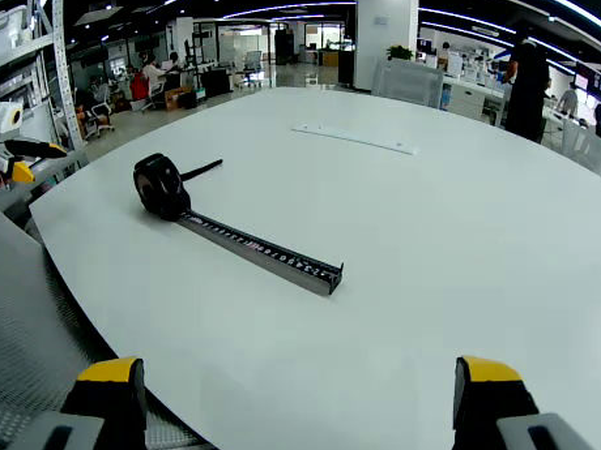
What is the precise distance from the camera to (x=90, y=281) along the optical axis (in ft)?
0.862

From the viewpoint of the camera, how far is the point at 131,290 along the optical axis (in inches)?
10.07

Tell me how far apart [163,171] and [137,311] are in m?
0.184

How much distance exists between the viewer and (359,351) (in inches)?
8.15

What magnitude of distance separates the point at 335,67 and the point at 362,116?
5724 mm

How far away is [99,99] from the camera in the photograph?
11.242 ft

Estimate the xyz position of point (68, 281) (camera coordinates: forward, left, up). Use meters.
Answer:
(0.259, 0.301, -0.070)

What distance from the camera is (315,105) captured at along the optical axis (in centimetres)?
87.0

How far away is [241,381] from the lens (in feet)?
0.611

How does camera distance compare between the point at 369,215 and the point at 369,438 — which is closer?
the point at 369,438

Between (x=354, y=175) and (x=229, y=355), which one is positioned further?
(x=354, y=175)

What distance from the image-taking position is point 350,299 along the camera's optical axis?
0.823 feet

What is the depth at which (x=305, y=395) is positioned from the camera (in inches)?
6.98

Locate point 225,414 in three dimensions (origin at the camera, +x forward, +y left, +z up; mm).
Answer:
(163, 56, -139)

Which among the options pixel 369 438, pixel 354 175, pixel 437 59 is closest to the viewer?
pixel 369 438

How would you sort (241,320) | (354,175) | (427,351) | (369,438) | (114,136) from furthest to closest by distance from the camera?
(114,136)
(354,175)
(241,320)
(427,351)
(369,438)

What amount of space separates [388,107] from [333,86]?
15.393ft

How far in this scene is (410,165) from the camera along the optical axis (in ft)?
1.607

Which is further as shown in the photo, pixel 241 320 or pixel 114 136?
pixel 114 136

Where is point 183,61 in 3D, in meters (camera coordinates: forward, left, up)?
(4.387, 2.285, 3.223)

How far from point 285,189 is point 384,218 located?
0.154 meters

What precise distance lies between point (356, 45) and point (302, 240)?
5.729 m

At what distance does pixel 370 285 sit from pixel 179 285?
19.6 cm
